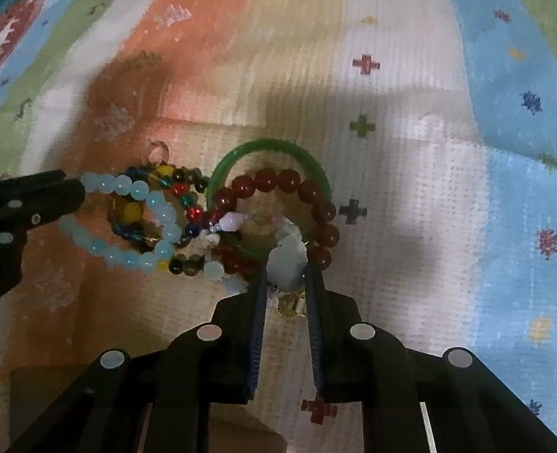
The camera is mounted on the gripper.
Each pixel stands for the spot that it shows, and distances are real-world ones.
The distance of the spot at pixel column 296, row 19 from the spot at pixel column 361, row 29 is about 5.7 cm.
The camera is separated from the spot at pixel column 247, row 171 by 19.5 cm.
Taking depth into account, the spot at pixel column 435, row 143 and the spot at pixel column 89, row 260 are 24.1 cm apart.
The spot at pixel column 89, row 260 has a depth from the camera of 18.8 cm.
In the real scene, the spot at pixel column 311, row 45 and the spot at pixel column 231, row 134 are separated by 9.8 cm, point to point.
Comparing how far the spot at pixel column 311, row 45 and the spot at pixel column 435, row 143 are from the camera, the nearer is the spot at pixel column 435, row 143.
